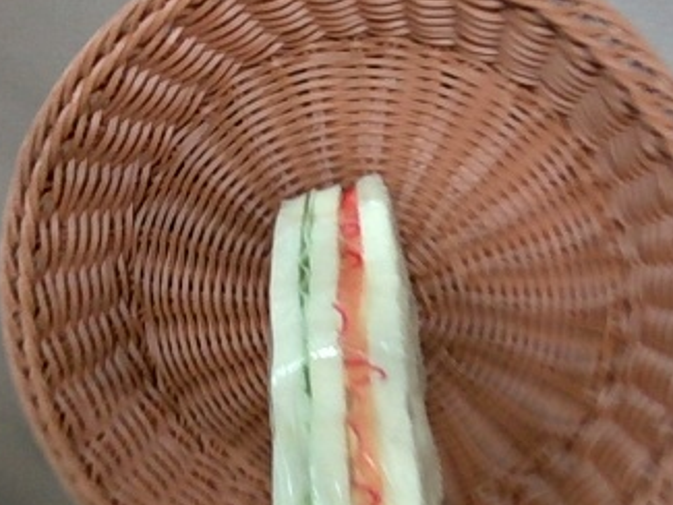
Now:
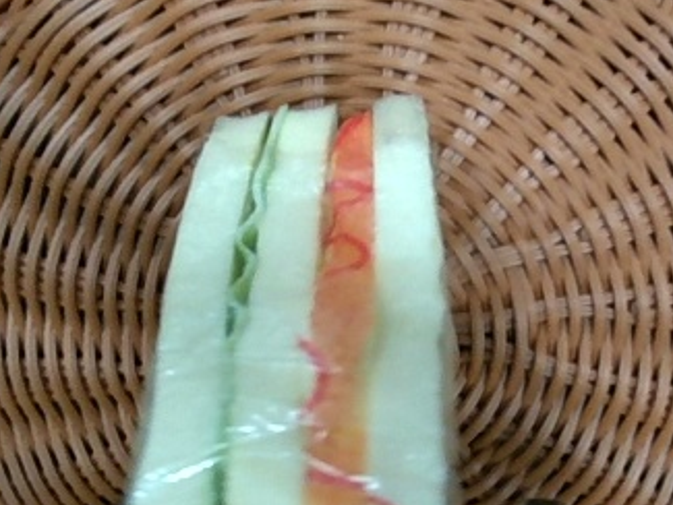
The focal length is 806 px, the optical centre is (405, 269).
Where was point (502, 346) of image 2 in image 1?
[451, 292]
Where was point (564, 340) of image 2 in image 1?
[483, 283]
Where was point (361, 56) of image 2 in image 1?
[347, 155]
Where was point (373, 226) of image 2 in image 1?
[361, 245]
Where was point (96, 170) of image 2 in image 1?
[220, 239]
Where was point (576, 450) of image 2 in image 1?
[505, 341]
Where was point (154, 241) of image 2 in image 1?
[257, 270]
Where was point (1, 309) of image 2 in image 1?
[183, 322]
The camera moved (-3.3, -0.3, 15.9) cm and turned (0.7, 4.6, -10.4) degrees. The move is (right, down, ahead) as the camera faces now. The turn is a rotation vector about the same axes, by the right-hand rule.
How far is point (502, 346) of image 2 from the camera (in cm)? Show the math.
In image 1: (451, 292)
Lens distortion: small
With the camera's turn undone = (451, 292) rotated by (-0.7, -4.6, 10.4) degrees = (381, 304)
Shift in x = 381 - 502 = -121 px
Pixels from centre = 381 - 405 = -24 px
Depth = (focal length × move right - pixels from centre × move ahead) / shift = (806 × (-3.3) - (-24) × 15.9) / (-121) = (-2659.8 - (-381.6)) / (-121) = -2278.2 / (-121) = 18.8 cm
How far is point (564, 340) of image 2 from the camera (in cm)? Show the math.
In image 1: (483, 283)
Lens distortion: small
With the camera's turn undone = (483, 283) rotated by (-0.7, -4.6, 10.4) degrees = (414, 301)
Shift in x = 414 - 564 = -150 px
Pixels from centre = 414 - 405 = 9 px
Depth = (focal length × move right - pixels from centre × move ahead) / shift = (806 × (-3.3) - 9 × 15.9) / (-150) = (-2659.8 - 143.1) / (-150) = -2802.9 / (-150) = 18.7 cm
